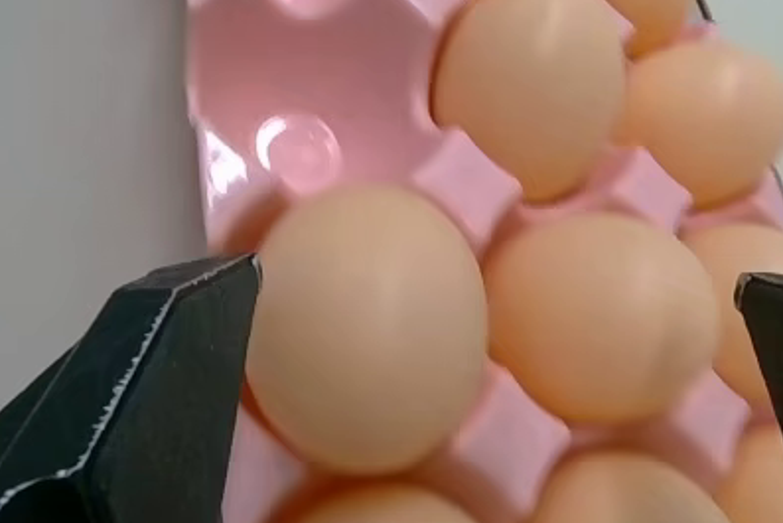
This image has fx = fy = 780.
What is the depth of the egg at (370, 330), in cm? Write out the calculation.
Physical span ≈ 4.5 cm
Opposite edges: (355, 473), (387, 185)
Apparent span = √((387 - 355)² + (473 - 185)²) = 290 px
Distance from the camera = focal length · physical span / apparent span = 780 · 4.5 / 290 = 12.1 cm
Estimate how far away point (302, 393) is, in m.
0.110
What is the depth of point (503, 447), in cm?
12.4
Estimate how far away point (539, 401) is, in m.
0.134
